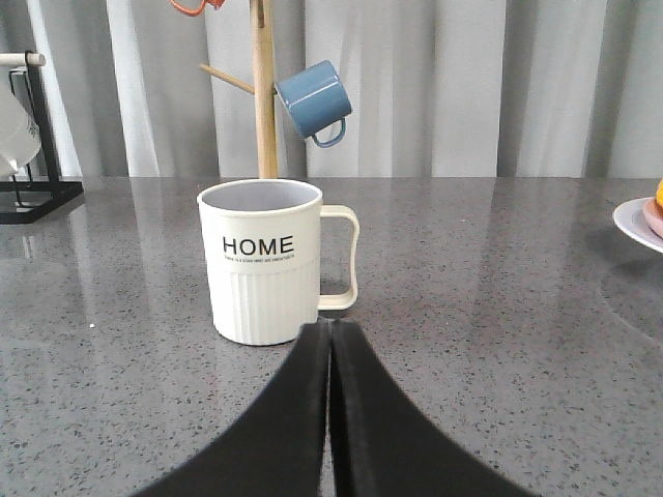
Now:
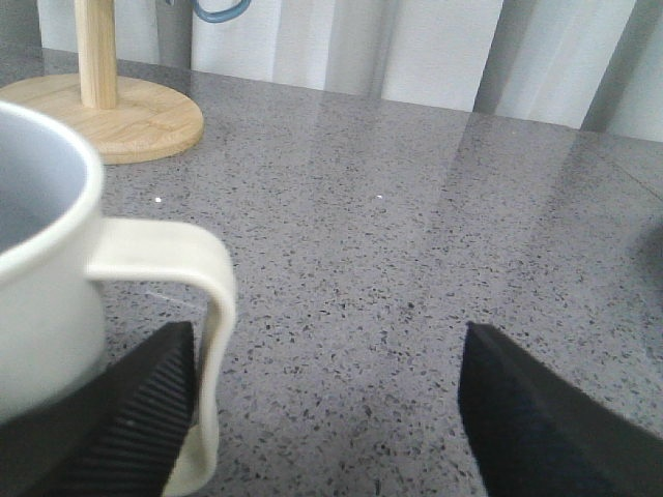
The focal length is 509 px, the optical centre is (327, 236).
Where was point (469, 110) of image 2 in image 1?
[494, 175]
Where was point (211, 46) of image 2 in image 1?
[319, 162]
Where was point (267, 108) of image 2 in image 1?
[357, 191]
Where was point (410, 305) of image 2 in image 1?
[443, 265]
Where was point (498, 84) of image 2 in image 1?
[513, 156]
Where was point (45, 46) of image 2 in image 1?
[222, 176]
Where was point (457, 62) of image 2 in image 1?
[478, 146]
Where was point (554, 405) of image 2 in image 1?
on the gripper
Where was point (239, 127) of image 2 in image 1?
[343, 203]
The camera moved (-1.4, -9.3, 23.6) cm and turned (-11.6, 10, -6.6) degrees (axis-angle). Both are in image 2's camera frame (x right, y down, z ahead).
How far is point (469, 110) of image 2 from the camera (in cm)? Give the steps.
In image 1: (494, 175)
Lens distortion: small
With the camera's turn undone = (494, 175) rotated by (11.6, -10, 6.6) degrees = (416, 86)
Disparity in x = 416 − 469 = -53 px
Pixels from centre = 416 − 327 = 89 px
Depth = (focal length × move right − pixels from centre × move ahead) / disparity = (509 × (-1.4) − 89 × 23.6) / (-53) = (-712.6 − 2100.4) / (-53) = -2813 / (-53) = 53.1 cm
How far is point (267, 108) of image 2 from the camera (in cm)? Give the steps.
In image 1: (357, 191)
Lens distortion: small
With the camera's turn undone = (357, 191) rotated by (11.6, -10, 6.6) degrees = (279, 82)
Disparity in y = 82 − 108 = -26 px
Pixels from centre = 82 − 236 = -154 px
Depth = (focal length × move down − pixels from centre × move ahead) / disparity = (509 × (-9.3) − (-154) × 23.6) / (-26) = (-4733.7 − (-3634.4)) / (-26) = -1099.3 / (-26) = 42.3 cm
